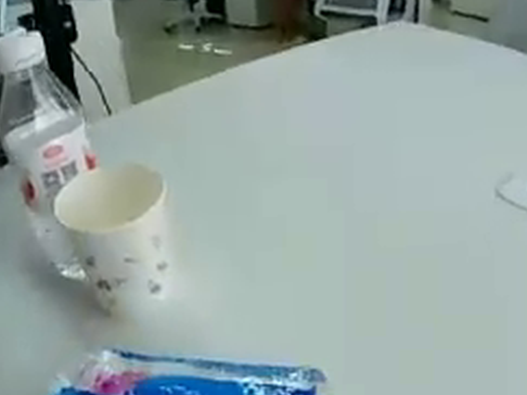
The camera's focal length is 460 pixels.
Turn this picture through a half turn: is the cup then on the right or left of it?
Right.
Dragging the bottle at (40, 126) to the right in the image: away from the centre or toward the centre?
Toward the centre.
